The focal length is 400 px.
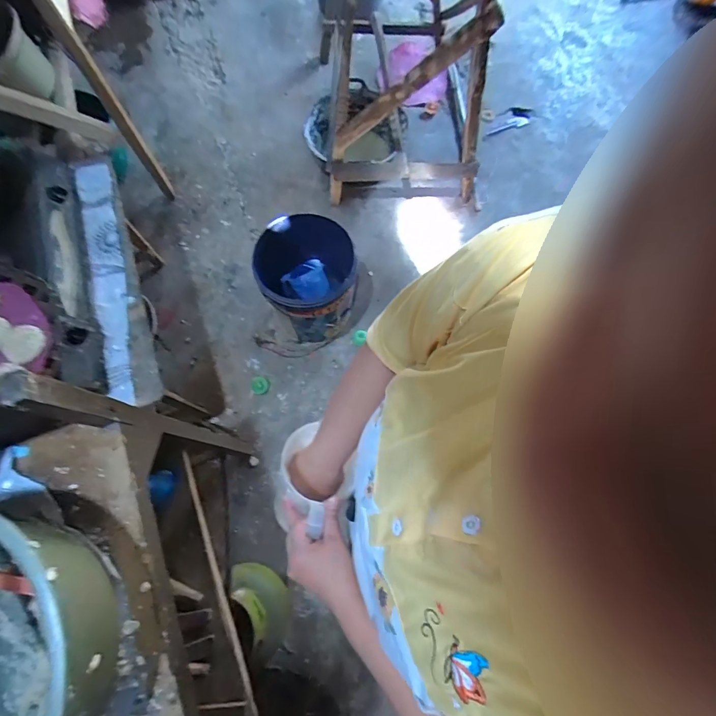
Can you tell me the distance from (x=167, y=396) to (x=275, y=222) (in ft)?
1.975

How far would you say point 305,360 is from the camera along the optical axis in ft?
4.831

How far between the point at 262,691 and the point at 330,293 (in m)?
1.124

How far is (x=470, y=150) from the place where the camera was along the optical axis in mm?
1353

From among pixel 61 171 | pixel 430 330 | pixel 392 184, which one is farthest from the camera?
pixel 392 184

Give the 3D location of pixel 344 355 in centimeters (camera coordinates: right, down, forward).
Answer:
(-4.9, -1.0, 140.0)

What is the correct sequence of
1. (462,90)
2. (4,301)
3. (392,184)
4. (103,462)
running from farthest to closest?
(462,90)
(392,184)
(4,301)
(103,462)

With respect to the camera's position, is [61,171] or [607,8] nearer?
[61,171]

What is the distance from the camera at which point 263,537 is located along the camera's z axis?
1.310 meters

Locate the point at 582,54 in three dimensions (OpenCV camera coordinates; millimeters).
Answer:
(993, -1343, 1754)

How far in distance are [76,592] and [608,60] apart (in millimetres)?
2580

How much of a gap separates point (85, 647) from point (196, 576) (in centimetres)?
35.6

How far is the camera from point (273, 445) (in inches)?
54.00

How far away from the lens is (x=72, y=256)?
1.014 m

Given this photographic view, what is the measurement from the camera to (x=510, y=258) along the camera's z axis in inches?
10.14

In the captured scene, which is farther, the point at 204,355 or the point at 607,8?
the point at 607,8

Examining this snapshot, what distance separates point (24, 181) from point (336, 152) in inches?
35.91

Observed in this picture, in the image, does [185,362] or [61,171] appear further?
[185,362]

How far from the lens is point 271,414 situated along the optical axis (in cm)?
139.1

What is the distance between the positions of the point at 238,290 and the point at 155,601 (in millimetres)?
1169

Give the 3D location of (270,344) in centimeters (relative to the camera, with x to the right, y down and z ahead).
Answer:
(-32.9, -5.2, 148.6)

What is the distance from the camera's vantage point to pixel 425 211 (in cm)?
163.6

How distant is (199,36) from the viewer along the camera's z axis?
6.576 feet
